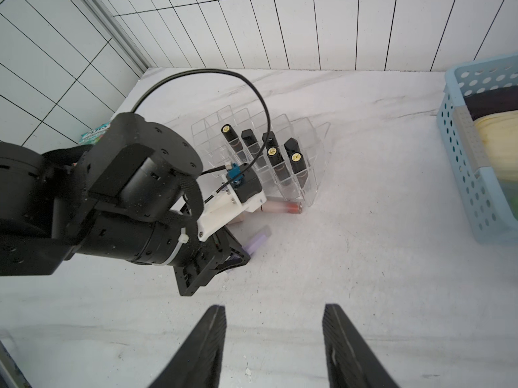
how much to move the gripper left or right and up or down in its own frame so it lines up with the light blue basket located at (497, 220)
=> right 22.0 centimetres / down 3.5 centimetres
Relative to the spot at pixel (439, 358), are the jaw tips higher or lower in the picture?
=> higher
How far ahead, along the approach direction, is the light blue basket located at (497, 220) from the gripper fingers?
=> 12.2 centimetres
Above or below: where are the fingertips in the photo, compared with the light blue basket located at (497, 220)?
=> below
